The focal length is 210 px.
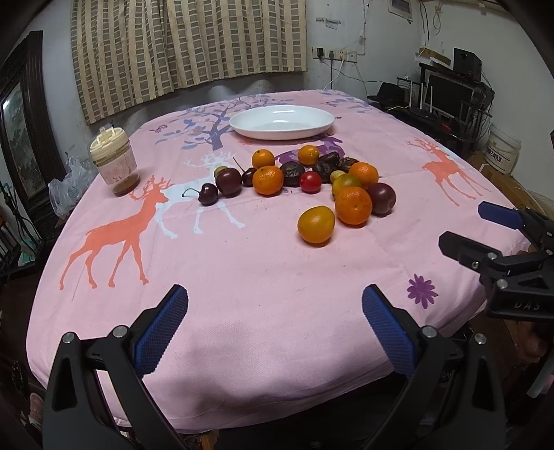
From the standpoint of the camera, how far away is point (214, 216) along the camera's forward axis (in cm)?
26.6

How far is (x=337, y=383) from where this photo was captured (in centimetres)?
12.5

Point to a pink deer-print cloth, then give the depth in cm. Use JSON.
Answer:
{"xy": [215, 262], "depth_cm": 21.3}

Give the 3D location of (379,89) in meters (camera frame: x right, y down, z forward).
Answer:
(0.793, -1.046, 1.210)

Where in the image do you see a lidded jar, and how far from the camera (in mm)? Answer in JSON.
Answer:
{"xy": [114, 160], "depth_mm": 284}

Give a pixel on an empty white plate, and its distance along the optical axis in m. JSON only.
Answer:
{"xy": [281, 122], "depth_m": 0.519}

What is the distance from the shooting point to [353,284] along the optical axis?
175 mm

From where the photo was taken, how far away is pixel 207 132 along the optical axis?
0.511 metres

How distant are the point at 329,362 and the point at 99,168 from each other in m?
0.440

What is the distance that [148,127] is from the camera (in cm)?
62.3

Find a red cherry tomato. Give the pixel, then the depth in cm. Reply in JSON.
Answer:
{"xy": [310, 182], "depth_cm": 27.7}

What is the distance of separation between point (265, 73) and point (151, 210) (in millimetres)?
1218

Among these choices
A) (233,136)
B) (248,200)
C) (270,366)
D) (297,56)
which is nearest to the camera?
(270,366)

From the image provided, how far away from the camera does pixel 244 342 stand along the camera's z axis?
0.481ft

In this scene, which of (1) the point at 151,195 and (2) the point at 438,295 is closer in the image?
(2) the point at 438,295

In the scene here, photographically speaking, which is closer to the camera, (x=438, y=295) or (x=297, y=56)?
(x=438, y=295)

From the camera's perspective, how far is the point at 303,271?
7.68 inches

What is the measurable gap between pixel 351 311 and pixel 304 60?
130.2 centimetres

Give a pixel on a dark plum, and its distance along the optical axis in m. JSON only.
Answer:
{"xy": [382, 198], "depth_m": 0.231}

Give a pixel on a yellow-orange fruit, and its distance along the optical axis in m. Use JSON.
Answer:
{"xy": [316, 224], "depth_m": 0.208}

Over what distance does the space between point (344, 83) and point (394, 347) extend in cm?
159.5

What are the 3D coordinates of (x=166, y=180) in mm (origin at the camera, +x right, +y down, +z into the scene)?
(-194, -86, 345)

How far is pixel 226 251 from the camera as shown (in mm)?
223
